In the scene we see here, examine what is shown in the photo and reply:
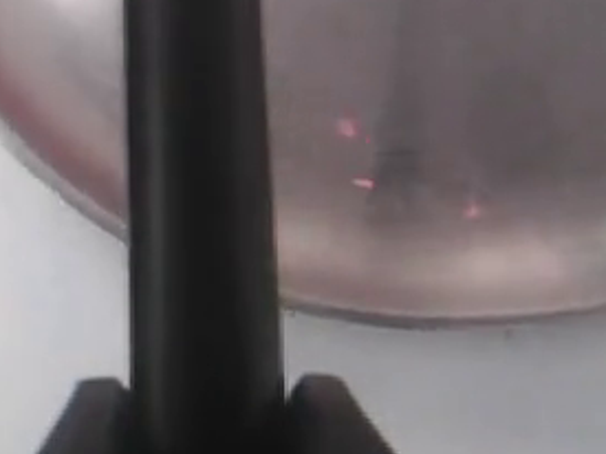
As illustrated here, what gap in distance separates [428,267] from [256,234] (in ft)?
0.375

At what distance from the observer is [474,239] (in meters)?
0.227

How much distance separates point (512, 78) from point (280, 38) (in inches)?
1.93

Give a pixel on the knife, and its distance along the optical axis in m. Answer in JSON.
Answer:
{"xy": [190, 87], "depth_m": 0.115}

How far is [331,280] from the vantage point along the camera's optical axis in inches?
8.85

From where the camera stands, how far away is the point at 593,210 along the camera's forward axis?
8.81 inches

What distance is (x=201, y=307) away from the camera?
112 mm

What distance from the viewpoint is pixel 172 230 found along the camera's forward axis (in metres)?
0.113

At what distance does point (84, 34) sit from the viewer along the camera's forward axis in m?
0.241

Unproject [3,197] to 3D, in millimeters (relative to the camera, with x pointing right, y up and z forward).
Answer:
(-72, 7, 254)

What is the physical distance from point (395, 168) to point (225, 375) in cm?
12.6

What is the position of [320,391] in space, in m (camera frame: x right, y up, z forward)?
(0.002, -0.017, 0.116)

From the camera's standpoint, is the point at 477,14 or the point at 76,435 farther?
the point at 477,14

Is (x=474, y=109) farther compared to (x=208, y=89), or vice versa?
(x=474, y=109)

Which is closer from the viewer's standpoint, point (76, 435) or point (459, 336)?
point (76, 435)

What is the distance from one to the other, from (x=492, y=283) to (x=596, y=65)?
0.049m

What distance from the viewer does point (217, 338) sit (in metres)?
0.112

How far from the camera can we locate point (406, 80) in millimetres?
232
